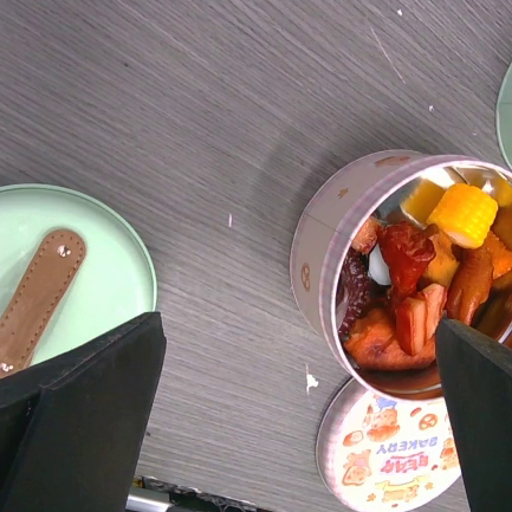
(1) Where's the food at (429, 270) relative to the claw, left or right?
Solution: Right.
(2) How far ahead, along the approach direction, is the food at (429, 270) from the gripper fingers?
Solution: Roughly 9.2 centimetres.
